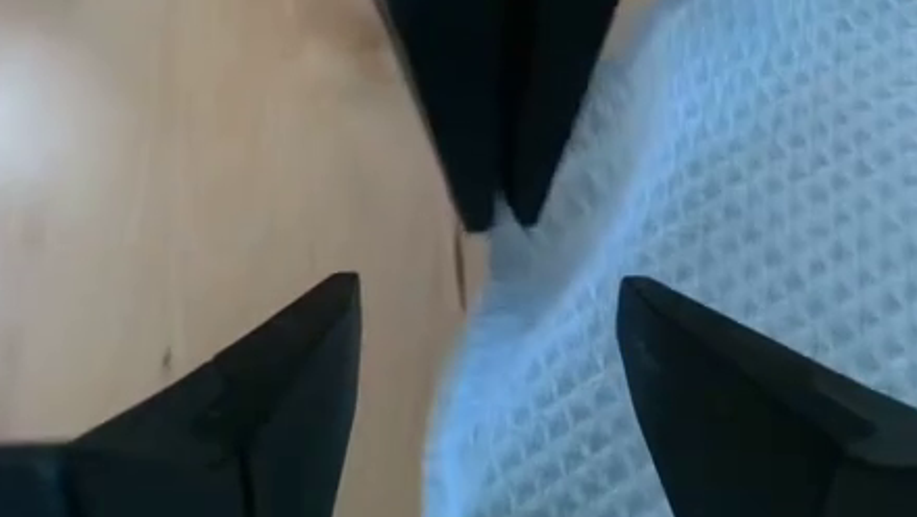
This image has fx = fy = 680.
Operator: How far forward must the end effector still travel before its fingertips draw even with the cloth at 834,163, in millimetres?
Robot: 80
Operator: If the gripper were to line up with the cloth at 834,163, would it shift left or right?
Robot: right
